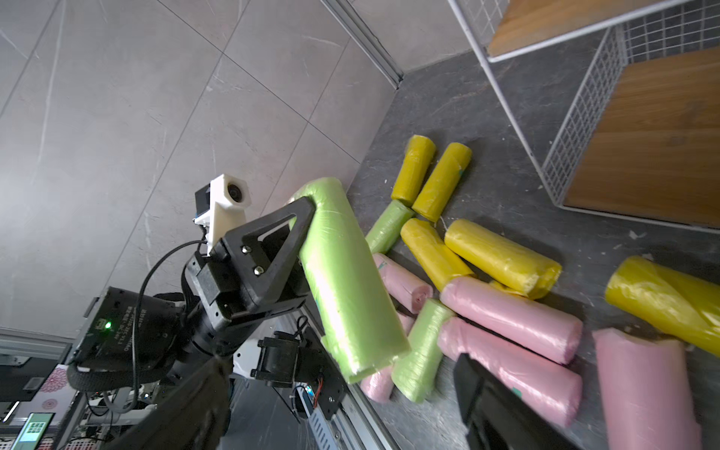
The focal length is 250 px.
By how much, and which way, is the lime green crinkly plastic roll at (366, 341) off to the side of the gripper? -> 0.010 m right, more or less.
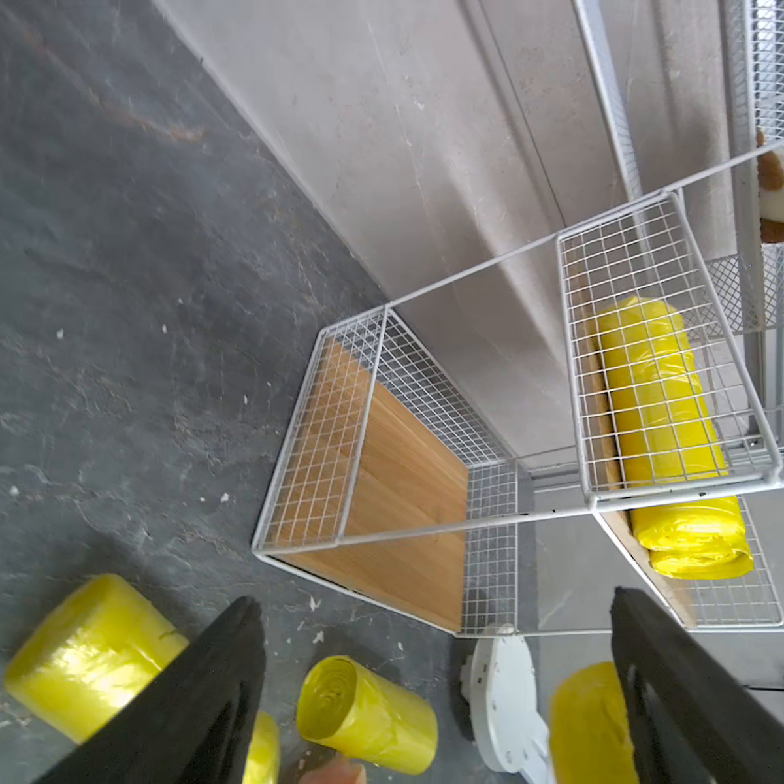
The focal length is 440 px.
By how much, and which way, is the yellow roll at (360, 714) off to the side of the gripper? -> 0.055 m left, more or less.
